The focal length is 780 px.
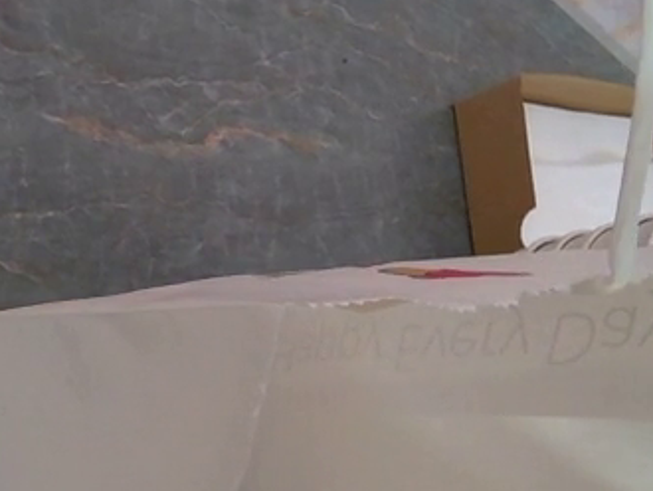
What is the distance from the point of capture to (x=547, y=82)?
1.809 feet

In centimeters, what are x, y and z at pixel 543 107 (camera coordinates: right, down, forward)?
(15.4, -9.8, 59.8)

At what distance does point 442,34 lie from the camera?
58.0cm

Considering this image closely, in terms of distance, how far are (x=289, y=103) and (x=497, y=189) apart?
0.154m

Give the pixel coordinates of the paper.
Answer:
(378, 408)

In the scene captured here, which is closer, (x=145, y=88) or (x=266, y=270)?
(x=145, y=88)

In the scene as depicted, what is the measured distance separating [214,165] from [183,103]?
0.124ft

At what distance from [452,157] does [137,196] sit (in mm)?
247

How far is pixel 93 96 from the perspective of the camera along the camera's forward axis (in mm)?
393

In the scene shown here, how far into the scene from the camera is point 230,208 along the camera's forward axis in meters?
0.433

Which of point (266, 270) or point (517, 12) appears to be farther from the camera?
point (517, 12)

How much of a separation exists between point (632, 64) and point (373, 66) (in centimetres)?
33.1

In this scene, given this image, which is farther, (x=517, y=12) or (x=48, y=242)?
(x=517, y=12)

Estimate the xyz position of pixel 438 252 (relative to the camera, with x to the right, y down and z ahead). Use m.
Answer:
(0.072, 0.005, 0.532)

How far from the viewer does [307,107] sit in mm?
485

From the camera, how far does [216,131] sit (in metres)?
0.437

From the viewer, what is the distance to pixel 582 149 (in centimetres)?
61.6

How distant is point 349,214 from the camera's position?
49.0 centimetres
